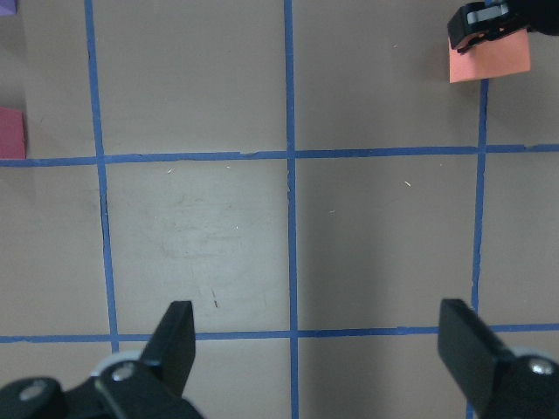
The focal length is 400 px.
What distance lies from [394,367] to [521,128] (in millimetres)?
348

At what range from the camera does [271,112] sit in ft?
1.668

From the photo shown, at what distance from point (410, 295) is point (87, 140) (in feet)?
1.497

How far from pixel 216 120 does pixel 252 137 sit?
5.1 centimetres

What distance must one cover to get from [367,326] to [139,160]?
0.363m

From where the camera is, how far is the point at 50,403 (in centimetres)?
8.8

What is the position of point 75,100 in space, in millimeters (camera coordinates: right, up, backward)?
(-258, 138, -505)

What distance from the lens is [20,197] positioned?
20.34 inches

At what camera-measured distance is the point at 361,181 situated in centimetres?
51.6

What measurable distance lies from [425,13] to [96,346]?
1.960 feet

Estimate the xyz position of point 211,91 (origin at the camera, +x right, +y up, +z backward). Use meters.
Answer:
(-0.087, 0.150, -0.506)

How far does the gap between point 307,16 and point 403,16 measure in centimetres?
11.8

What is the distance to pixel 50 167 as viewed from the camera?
20.21 inches

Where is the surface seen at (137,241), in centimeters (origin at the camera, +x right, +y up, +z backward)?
(-18.5, -3.9, -52.1)

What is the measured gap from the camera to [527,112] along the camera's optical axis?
0.512 m

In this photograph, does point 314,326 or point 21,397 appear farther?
point 314,326

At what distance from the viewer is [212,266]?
524 mm

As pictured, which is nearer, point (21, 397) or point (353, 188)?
point (21, 397)

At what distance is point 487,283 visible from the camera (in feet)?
1.724

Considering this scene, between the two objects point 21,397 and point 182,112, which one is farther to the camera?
point 182,112

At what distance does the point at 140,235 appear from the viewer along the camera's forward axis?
0.520 m
